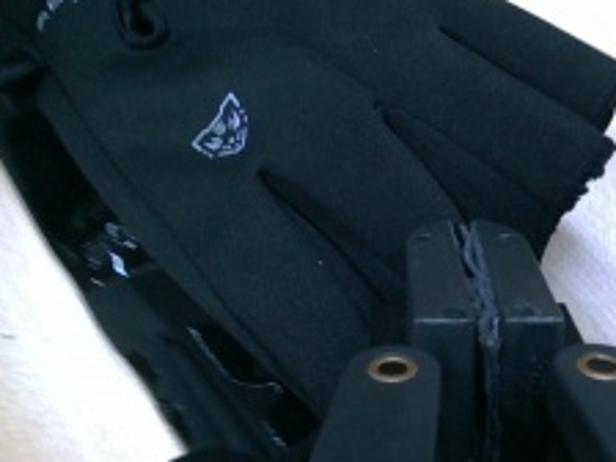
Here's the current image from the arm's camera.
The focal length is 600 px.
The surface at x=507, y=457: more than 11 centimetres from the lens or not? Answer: No.
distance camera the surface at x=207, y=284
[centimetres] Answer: 15.9
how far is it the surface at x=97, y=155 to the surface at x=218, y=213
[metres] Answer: 0.045
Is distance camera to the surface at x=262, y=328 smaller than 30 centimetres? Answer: Yes.
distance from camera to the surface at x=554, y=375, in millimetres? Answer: 66
